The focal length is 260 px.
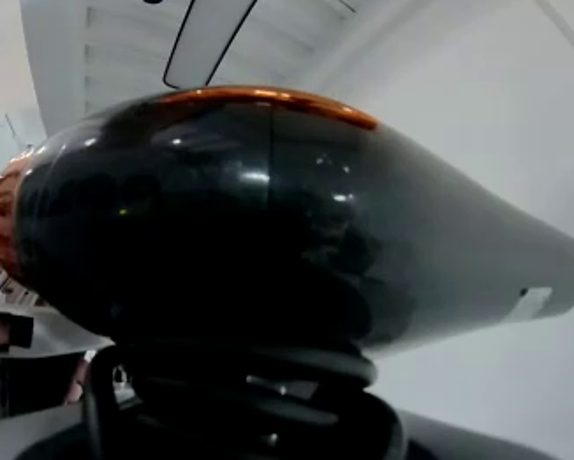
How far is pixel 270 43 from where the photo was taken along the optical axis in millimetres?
1180

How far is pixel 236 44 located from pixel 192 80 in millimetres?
372

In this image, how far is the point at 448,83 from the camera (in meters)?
0.64

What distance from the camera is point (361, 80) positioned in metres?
0.92

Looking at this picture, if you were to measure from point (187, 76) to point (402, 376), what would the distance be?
1.26 meters

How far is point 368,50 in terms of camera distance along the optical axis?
0.90 m

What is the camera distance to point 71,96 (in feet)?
3.77

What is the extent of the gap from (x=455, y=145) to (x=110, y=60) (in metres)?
1.57

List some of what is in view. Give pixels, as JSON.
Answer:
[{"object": "dryer", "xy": [263, 238]}]

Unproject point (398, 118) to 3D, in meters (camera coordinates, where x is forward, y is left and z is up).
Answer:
(0.769, -0.336, 0.333)

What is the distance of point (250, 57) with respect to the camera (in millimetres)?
1251

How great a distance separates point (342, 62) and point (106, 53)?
1.15 meters

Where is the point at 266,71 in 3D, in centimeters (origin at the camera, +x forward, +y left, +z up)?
(134.6, 8.8, 85.2)

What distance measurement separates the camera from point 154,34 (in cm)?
104.2

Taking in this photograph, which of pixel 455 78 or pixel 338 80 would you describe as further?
pixel 338 80

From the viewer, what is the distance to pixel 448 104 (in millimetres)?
641

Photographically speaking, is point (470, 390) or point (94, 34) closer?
point (470, 390)
